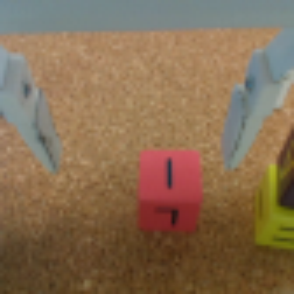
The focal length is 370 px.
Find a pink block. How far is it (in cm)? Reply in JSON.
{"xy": [169, 183], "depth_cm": 19.9}
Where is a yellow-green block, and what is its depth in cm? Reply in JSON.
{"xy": [274, 222], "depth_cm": 19.1}
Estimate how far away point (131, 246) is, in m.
0.214
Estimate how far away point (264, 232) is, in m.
0.203
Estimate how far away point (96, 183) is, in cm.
24.1
